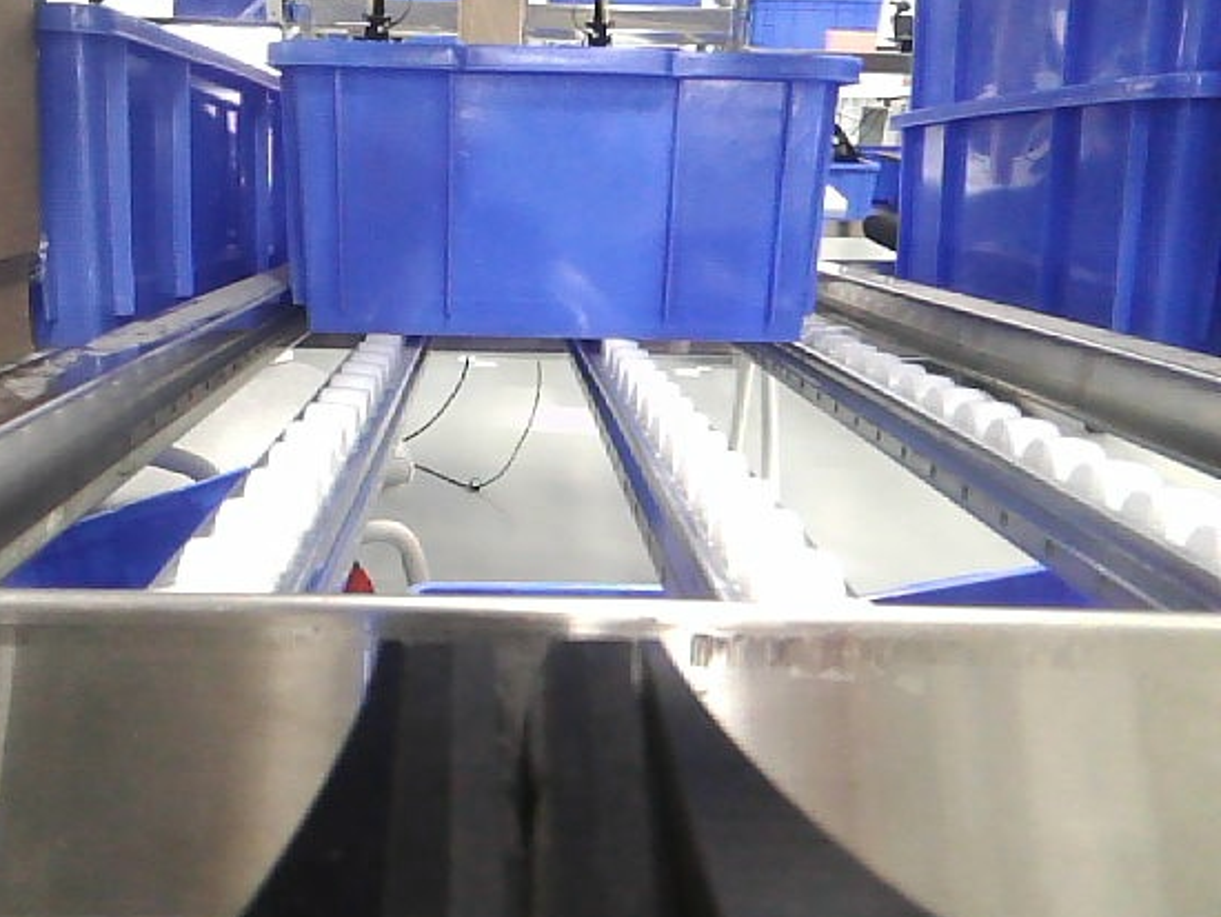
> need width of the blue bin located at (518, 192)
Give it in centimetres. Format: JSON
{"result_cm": 17.3}
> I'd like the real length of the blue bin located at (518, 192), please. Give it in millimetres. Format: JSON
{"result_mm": 326}
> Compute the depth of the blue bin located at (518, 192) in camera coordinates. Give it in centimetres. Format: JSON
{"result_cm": 67.5}
